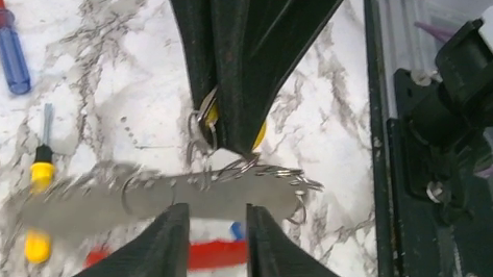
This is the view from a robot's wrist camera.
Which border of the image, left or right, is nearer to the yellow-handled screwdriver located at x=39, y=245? Left
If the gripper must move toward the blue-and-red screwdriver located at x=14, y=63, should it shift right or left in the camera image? Left
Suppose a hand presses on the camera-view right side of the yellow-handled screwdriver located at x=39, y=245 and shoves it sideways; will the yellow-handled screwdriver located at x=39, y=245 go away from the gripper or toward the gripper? Away from the gripper
